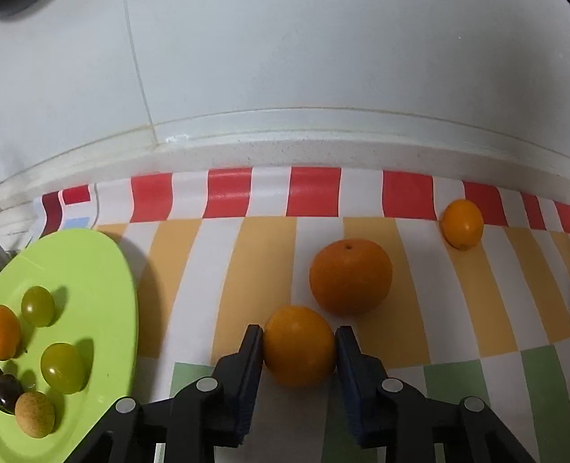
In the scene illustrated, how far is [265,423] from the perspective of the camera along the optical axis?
101 millimetres

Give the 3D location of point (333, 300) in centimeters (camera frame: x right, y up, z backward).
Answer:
(2.3, -3.2, -12.6)

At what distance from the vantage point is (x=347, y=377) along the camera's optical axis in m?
0.082

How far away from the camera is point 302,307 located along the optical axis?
11.5 cm

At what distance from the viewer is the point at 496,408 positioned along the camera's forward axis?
0.288 feet

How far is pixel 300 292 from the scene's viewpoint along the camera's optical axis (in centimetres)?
15.1

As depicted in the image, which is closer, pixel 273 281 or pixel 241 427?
pixel 241 427

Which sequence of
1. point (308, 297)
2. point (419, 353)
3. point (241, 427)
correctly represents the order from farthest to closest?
point (308, 297)
point (419, 353)
point (241, 427)

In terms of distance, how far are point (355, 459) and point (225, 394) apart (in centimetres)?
6.8

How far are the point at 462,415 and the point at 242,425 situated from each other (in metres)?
0.065

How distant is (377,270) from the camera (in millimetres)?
124

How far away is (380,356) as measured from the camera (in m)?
0.120

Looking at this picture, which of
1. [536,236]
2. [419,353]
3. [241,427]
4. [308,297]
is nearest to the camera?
[241,427]

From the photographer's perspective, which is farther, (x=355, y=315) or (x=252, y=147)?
(x=252, y=147)

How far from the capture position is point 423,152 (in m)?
0.193

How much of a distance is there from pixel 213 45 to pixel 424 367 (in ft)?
0.777

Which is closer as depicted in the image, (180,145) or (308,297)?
(308,297)

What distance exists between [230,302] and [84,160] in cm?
21.0

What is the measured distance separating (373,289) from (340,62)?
15.3cm

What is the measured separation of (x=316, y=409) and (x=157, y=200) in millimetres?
193

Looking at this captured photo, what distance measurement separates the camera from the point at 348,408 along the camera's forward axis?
0.074m

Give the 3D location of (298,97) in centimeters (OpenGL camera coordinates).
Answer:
(0.9, 10.0, -18.8)

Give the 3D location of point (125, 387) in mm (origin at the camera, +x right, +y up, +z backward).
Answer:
(-73, -67, -94)
